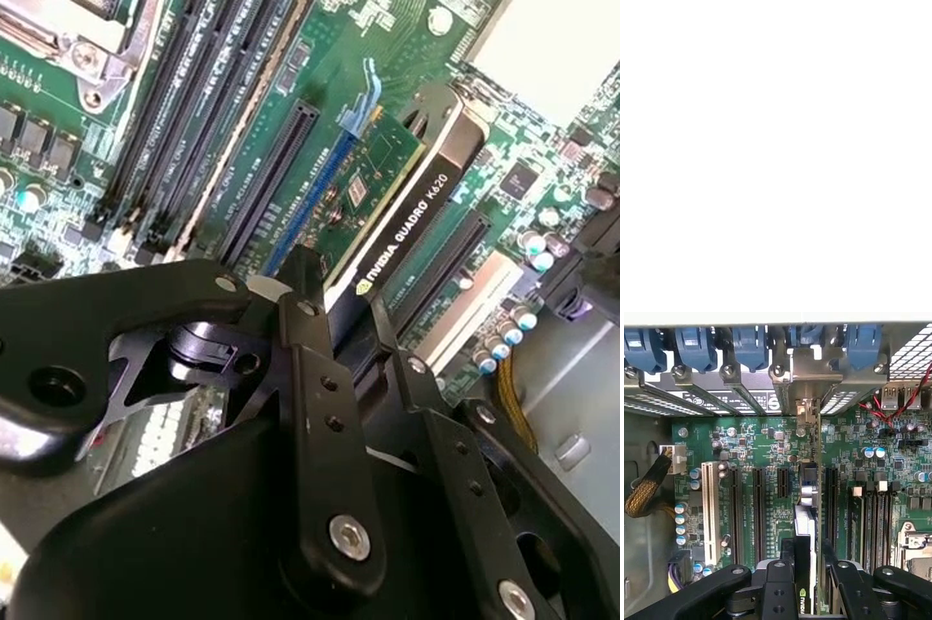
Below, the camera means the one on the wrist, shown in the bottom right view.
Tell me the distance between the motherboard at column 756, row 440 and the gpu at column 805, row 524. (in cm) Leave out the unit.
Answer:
9.7
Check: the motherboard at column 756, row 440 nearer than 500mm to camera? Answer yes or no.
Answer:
yes
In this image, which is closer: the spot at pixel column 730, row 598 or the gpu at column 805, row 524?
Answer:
spot at pixel column 730, row 598
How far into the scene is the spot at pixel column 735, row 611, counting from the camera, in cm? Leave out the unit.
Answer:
9.9
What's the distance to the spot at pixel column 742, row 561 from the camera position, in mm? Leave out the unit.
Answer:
220
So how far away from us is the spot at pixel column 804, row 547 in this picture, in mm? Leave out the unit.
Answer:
135
